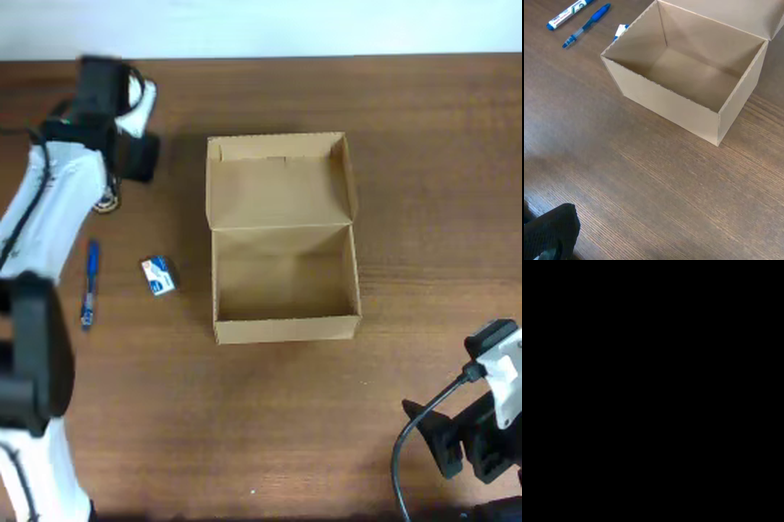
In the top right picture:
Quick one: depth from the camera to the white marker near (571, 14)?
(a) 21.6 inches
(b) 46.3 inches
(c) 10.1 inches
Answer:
a
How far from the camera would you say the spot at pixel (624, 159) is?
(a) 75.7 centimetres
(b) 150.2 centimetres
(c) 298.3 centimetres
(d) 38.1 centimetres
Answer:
d
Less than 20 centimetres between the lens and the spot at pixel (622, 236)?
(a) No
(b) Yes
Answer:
a
